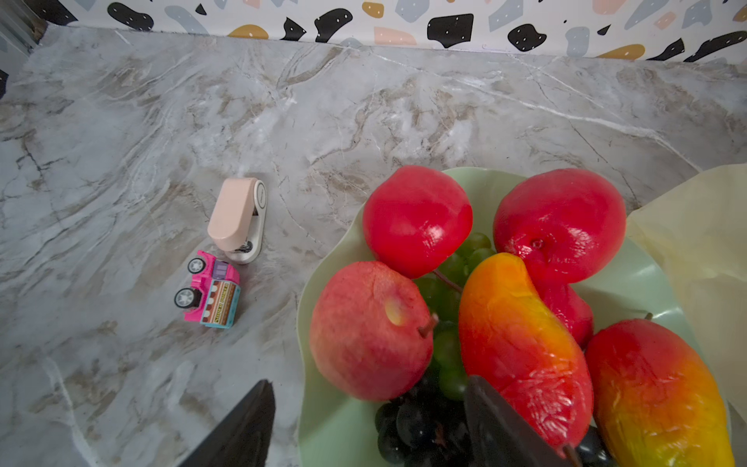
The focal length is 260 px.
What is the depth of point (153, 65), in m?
0.30
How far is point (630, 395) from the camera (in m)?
0.12
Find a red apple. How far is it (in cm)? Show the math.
Location: (372, 352)
Endpoints: (318, 300), (427, 366)
Size in pixels = sqrt((427 - 318)^2 + (366 - 300)^2) = 127 px
Real size ≈ 5.8 cm
Depth = focal length * real size / size in pixels = 260 * 5.8 / 127 = 11.9 cm
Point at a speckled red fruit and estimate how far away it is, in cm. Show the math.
Location: (418, 209)
Endpoints: (375, 256), (457, 183)
Size in pixels = sqrt((457 - 375)^2 + (256 - 183)^2) = 110 px
Real size ≈ 5.5 cm
Depth = focal length * real size / size in pixels = 260 * 5.5 / 110 = 13.0 cm
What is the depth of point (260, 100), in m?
0.28
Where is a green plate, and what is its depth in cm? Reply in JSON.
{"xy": [628, 290], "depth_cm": 16.3}
